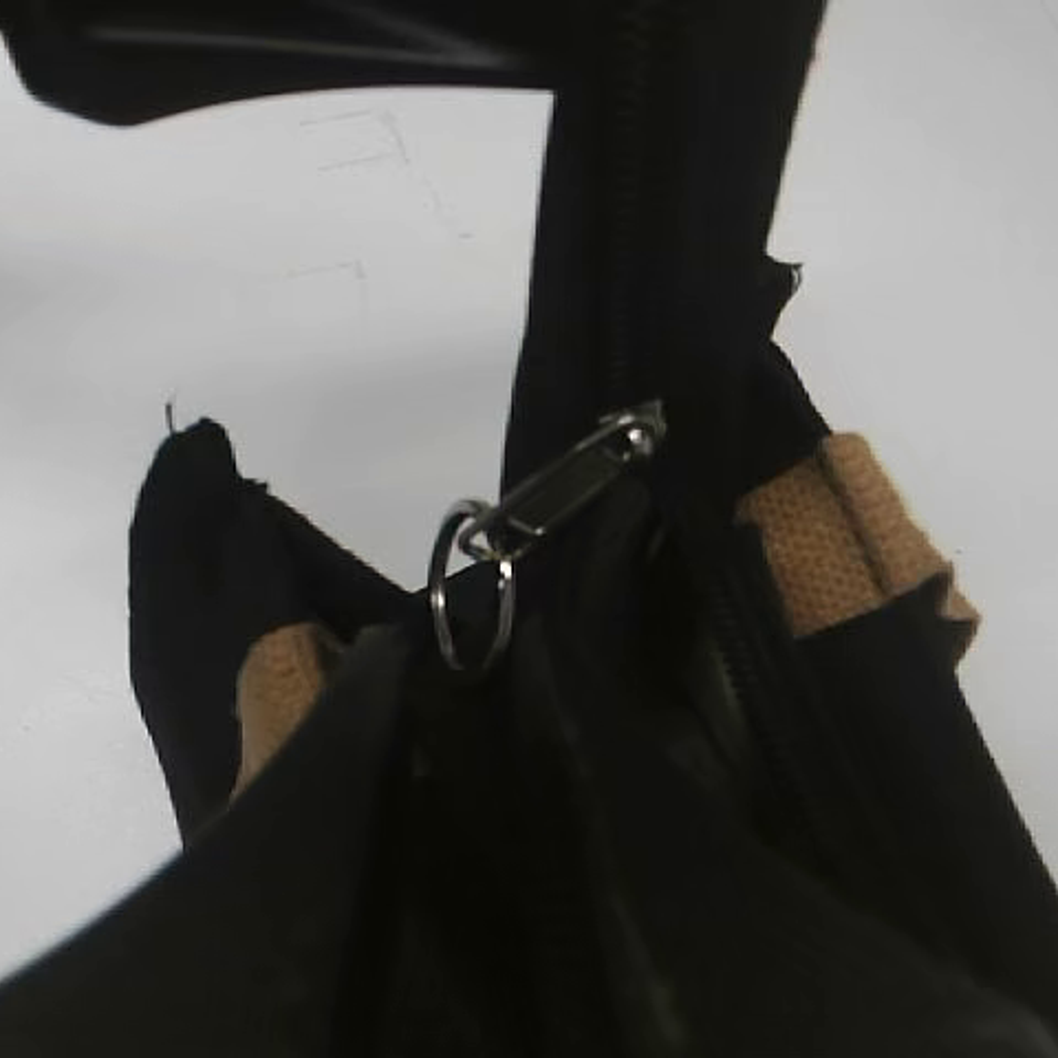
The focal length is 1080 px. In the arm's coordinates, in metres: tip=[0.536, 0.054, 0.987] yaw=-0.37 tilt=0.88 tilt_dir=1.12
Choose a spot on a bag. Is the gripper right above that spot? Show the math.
Bag: pixel (664, 799)
Spot straight below the gripper: (388, 903)
Gap right in the picture ≈ 0.010 m
Gap up in the picture ≈ -0.015 m (measured parallel to the ground, though from here the point appears above the landing spot)
Picture right, in the arm's axes = (cos(yaw), sin(yaw)) = (cos(-0.37), sin(-0.37)) = (0.932, -0.362)
Picture up, in the arm's axes = (-sin(yaw), cos(yaw)) = (0.362, 0.932)
Move = gap right × picture right + gap up × picture up = 0.010 × (0.932, -0.362) + (-0.015) × (0.362, 0.932) = (0.004, -0.018) m
Target = tip + move = (0.536, 0.054) + (0.004, -0.018) = (0.540, 0.036) m
Distance to move = √(0.004² + (-0.018)²) = 0.018 m
Lined up (within 0.02 m)? 0.018 < 0.02, so yes
